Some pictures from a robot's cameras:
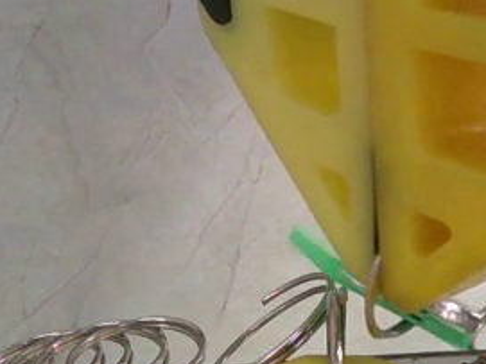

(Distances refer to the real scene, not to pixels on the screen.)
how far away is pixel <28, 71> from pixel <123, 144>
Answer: Approx. 53mm.
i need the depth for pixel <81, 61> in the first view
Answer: Approx. 295mm.
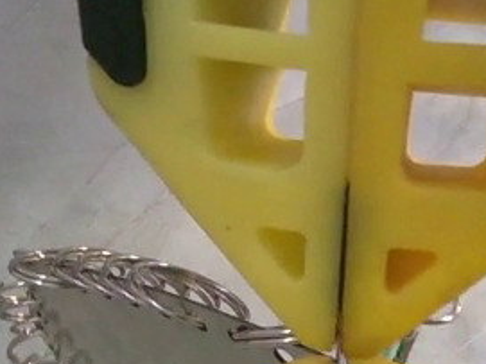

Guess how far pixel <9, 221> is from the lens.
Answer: Approx. 264mm.
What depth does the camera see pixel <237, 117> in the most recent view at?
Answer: Approx. 70mm.
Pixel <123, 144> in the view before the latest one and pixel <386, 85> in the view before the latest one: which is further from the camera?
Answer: Pixel <123, 144> in the view before the latest one.
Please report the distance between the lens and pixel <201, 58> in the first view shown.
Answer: Approx. 293mm.
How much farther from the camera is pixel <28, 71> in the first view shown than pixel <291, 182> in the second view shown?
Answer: 228mm.
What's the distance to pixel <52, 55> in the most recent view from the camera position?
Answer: Approx. 308mm.
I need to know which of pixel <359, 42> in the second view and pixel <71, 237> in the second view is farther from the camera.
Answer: Pixel <71, 237> in the second view.
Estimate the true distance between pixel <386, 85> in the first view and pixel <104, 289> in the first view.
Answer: Approx. 208mm.
